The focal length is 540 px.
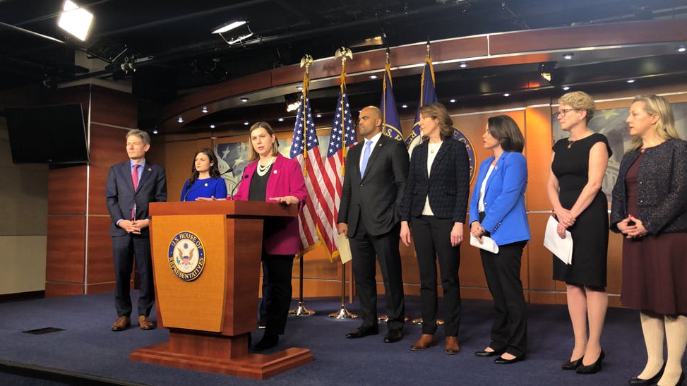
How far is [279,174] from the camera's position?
3650 mm

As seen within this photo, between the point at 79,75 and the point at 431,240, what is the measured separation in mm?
6486

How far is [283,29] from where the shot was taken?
6498mm

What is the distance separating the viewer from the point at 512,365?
123 inches

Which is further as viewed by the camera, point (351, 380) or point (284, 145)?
point (284, 145)

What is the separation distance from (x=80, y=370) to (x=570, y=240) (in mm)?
2858

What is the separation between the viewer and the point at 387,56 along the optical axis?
528cm

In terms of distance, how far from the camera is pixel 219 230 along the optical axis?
2942 millimetres

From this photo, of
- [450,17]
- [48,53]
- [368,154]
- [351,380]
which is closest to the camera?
[351,380]

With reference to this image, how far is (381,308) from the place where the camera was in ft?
18.8

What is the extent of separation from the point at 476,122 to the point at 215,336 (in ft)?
16.1

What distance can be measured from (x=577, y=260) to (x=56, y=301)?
591 centimetres

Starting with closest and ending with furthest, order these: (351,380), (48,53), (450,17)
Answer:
(351,380), (450,17), (48,53)

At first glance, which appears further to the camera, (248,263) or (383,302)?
(383,302)

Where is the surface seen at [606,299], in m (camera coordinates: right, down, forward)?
(1.43, 0.58, 2.96)

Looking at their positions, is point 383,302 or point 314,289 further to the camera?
point 314,289

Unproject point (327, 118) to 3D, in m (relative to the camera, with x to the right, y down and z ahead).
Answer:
(-0.23, -1.05, 7.71)

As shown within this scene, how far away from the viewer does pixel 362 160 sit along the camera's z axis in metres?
4.14

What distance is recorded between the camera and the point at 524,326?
10.6 ft

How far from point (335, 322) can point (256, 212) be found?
7.02ft

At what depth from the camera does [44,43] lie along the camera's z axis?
7080mm

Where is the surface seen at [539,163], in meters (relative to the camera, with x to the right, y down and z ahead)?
(2.37, -0.36, 6.58)

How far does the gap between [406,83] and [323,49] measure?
1.36 meters
